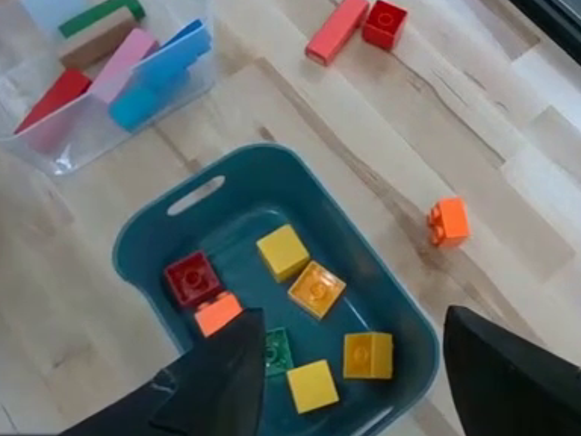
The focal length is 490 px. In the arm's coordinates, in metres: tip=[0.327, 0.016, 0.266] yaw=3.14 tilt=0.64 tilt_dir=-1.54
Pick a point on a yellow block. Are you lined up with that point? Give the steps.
Yellow block: at (310, 379)
Where the gripper would land, going straight down: (342, 373)
Gap right in the image: about -0.023 m
Gap up in the image: about -0.005 m
Image right, in the arm's axes = (cos(yaw), sin(yaw)) = (cos(3.14), sin(3.14)) = (-1.000, 0.002)
Image up, in the arm's axes = (-sin(yaw), cos(yaw)) = (-0.002, -1.000)
Move = gap right * image right + gap up * image up = -0.023 * (-1.000, 0.002) + (-0.005) * (-0.002, -1.000) = (0.023, 0.005) m
Goal = tip + move = (0.327, 0.016) + (0.023, 0.005) = (0.350, 0.021) m
Length of the move = sqrt(0.023^2 + 0.005^2) = 0.024 m
Lined up (within 0.02 m)? 0.024 >= 0.02, so no
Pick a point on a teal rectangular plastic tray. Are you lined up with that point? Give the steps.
Teal rectangular plastic tray: at (256, 191)
Where the gripper would land, going straight down: (342, 373)
Gap right in the image: about -0.067 m
Gap up in the image: about 0.139 m
Image right, in the arm's axes = (cos(yaw), sin(yaw)) = (cos(3.14), sin(3.14)) = (-1.000, 0.002)
Image up, in the arm's axes = (-sin(yaw), cos(yaw)) = (-0.002, -1.000)
Move = gap right * image right + gap up * image up = -0.067 * (-1.000, 0.002) + 0.139 * (-0.002, -1.000) = (0.067, -0.139) m
Goal = tip + move = (0.327, 0.016) + (0.067, -0.139) = (0.394, -0.123) m
Length of the move = sqrt(0.067^2 + (-0.139)^2) = 0.154 m
Lined up (within 0.02 m)? 0.154 >= 0.02, so no
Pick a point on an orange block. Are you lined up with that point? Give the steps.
Orange block: at (448, 223)
Where the gripper would land, going straight down: (342, 373)
Gap right in the image: about 0.083 m
Gap up in the image: about 0.112 m
Image right, in the arm's axes = (cos(yaw), sin(yaw)) = (cos(3.14), sin(3.14)) = (-1.000, 0.002)
Image up, in the arm's axes = (-sin(yaw), cos(yaw)) = (-0.002, -1.000)
Move = gap right * image right + gap up * image up = 0.083 * (-1.000, 0.002) + 0.112 * (-0.002, -1.000) = (-0.083, -0.112) m
Goal = tip + move = (0.327, 0.016) + (-0.083, -0.112) = (0.244, -0.096) m
Length of the move = sqrt((-0.083)^2 + (-0.112)^2) = 0.139 m
Lined up (within 0.02 m)? 0.139 >= 0.02, so no
